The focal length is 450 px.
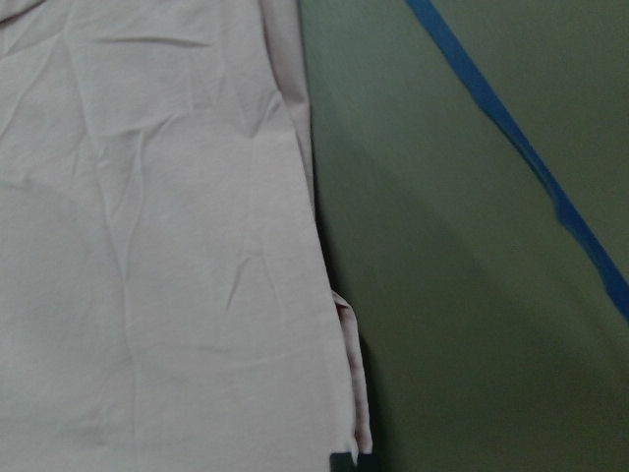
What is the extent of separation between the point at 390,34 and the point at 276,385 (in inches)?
7.23

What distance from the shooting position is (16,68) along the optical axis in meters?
0.26

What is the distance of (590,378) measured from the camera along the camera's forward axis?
8.09 inches

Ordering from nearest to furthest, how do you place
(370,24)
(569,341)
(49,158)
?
(569,341) → (370,24) → (49,158)

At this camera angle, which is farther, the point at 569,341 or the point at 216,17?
the point at 216,17

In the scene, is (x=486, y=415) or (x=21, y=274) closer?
(x=486, y=415)

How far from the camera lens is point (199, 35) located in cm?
24.2

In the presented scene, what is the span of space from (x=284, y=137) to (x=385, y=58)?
0.209ft

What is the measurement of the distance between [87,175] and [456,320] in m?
0.20

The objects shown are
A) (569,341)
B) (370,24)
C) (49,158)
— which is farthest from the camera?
(49,158)

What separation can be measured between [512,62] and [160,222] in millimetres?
193

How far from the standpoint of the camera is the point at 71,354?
0.24 m

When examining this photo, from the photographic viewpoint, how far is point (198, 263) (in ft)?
0.77

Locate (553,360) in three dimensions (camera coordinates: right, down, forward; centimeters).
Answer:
(10.9, 5.8, 20.8)

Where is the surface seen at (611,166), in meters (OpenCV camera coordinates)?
(0.137, -0.031, 0.209)

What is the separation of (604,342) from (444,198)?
0.318 feet

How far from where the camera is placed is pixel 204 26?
9.52 inches

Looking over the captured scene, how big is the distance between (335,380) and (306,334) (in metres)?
0.03

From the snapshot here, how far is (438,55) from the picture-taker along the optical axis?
22.3cm

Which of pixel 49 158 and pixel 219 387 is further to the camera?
pixel 49 158

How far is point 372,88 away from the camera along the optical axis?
22.7 cm

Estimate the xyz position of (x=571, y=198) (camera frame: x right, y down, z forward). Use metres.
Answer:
(0.119, -0.017, 0.211)

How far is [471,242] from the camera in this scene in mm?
216
